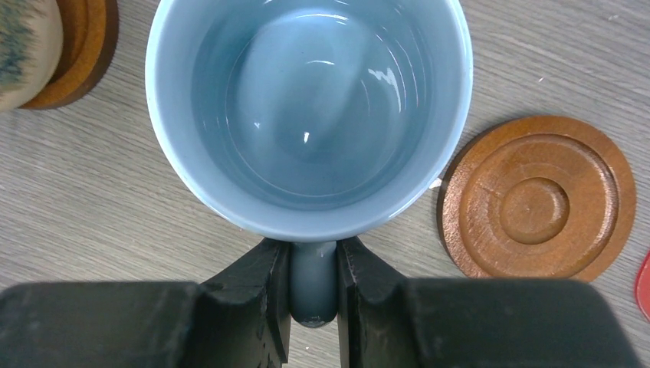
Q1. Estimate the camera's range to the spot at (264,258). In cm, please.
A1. The camera is 9.7cm from the spot at (264,258).

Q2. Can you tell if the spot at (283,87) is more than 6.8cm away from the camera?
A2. Yes

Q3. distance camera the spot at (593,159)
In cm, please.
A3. About 18.4cm from the camera.

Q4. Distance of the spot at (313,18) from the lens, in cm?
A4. 12.8cm from the camera.

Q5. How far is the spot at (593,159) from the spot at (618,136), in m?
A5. Around 0.025m.

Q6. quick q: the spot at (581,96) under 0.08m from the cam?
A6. No

